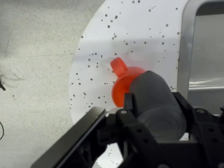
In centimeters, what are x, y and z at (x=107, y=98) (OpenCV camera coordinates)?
(-0.6, 2.3, 26.2)

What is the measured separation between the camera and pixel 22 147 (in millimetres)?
1142

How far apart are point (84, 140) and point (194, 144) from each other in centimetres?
6.1

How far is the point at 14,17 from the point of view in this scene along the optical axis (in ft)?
2.635

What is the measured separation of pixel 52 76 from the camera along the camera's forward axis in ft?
2.965

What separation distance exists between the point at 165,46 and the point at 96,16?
95 millimetres

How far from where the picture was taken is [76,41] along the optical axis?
81.2 centimetres

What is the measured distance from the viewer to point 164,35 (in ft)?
0.695

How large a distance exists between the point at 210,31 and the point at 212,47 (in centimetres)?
2.8

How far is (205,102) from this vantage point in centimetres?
27.4

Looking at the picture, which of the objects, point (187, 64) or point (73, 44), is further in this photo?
point (73, 44)

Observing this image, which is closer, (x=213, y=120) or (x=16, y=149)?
(x=213, y=120)

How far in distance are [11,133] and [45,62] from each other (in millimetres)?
550

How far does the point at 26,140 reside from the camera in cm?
111.0

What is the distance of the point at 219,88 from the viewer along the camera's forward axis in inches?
11.70

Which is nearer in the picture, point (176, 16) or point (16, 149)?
point (176, 16)

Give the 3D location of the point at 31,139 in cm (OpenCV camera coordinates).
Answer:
(-49.6, 34.7, 110.4)
